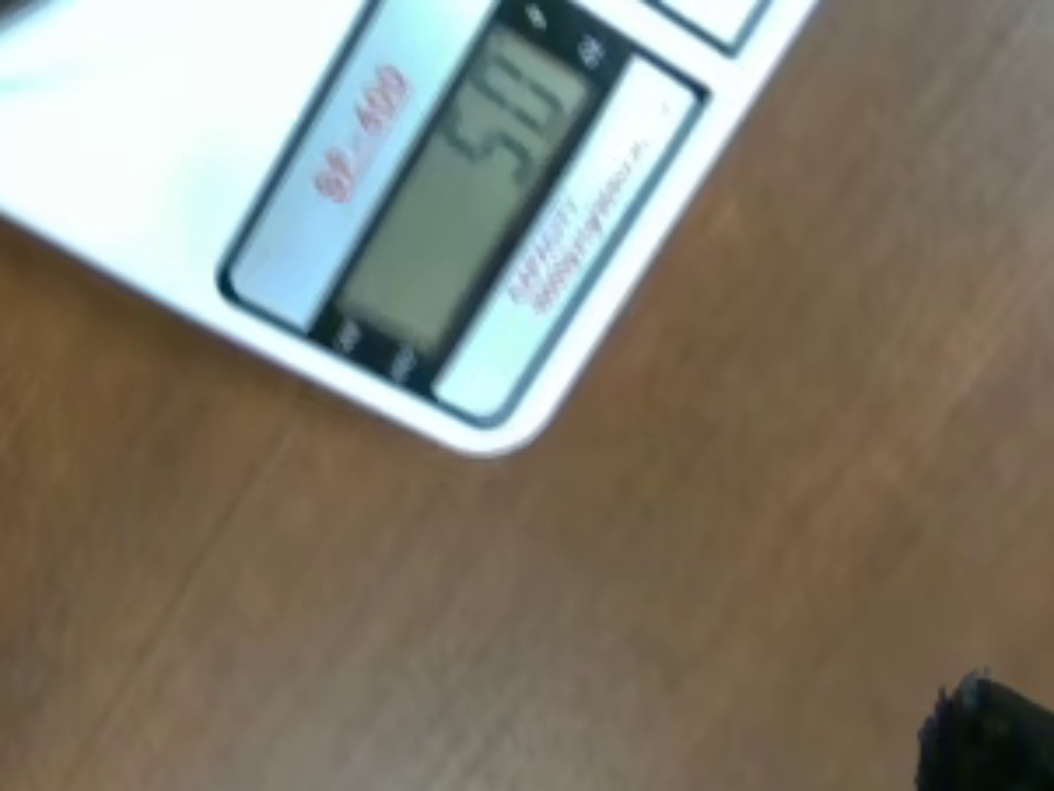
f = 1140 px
**Actual length of the display located at column 516, row 113, please.**
Estimated 51 millimetres.

**the display located at column 516, row 113, width**
roughly 19 millimetres

**Let me know the depth of the display located at column 516, row 113.**
Estimated at 181 millimetres.

